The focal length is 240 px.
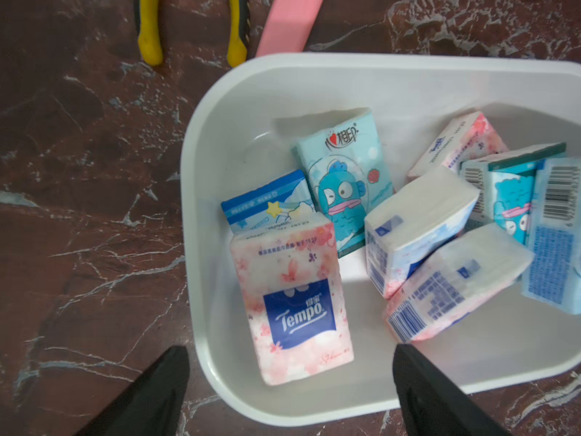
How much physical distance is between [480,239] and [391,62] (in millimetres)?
99

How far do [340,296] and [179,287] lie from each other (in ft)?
0.368

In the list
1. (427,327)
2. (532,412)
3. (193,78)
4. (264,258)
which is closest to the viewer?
(264,258)

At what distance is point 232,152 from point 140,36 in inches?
3.11

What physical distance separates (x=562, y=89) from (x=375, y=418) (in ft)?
0.822

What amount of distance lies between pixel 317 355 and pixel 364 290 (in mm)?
72

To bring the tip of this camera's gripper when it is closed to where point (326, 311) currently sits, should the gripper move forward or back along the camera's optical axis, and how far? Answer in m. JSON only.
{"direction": "forward", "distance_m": 0.031}

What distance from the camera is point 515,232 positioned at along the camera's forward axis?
143 mm

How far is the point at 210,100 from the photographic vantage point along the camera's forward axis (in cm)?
10.3

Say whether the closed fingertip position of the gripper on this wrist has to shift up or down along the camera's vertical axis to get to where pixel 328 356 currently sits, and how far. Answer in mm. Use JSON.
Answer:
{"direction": "down", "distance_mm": 19}

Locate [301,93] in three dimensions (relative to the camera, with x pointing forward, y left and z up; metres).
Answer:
(0.131, -0.006, 0.062)

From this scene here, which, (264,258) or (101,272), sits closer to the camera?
(264,258)

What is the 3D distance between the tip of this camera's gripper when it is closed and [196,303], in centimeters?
4.8

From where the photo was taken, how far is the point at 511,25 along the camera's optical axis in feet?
0.633

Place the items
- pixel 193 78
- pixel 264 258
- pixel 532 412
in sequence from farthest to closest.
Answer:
pixel 532 412 > pixel 193 78 > pixel 264 258

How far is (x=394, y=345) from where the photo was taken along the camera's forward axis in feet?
0.530

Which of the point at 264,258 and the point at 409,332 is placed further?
the point at 409,332

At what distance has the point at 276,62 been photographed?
0.107 metres

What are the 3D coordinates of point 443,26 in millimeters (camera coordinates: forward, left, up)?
(184, -116, 136)

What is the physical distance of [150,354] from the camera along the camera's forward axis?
171mm

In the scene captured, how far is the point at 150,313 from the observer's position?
169 millimetres

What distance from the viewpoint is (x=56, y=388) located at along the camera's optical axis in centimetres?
16.3

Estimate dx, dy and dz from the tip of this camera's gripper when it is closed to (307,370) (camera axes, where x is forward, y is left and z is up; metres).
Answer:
(0.034, -0.009, -0.025)

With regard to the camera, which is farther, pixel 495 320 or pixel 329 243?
pixel 495 320

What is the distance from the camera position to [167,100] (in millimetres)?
159

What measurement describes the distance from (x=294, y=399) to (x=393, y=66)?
0.541 feet

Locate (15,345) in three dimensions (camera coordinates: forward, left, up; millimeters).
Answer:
(157, 178, -77)
